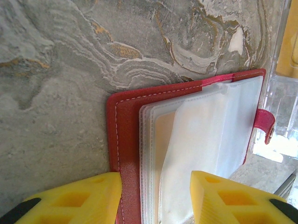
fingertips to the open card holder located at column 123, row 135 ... 3.0 centimeters
